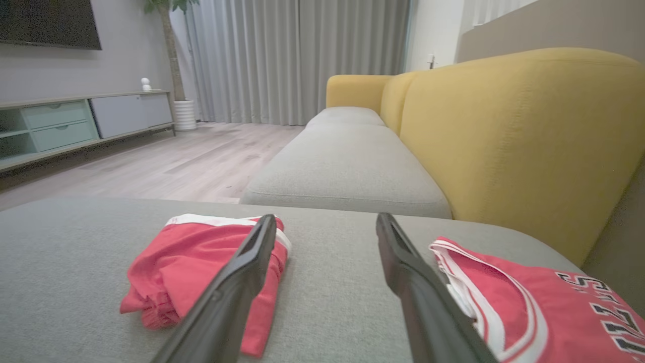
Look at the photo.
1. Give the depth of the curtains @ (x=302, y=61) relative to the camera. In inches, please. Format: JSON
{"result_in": 129.9}
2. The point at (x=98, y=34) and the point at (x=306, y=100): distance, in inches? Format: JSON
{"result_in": 88.7}
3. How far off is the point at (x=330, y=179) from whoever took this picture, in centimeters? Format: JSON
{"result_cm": 66.5}
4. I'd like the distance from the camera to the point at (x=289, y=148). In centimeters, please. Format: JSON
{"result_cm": 97.4}
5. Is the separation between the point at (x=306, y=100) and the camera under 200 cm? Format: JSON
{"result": false}
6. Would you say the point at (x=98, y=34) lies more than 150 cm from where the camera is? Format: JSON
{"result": true}
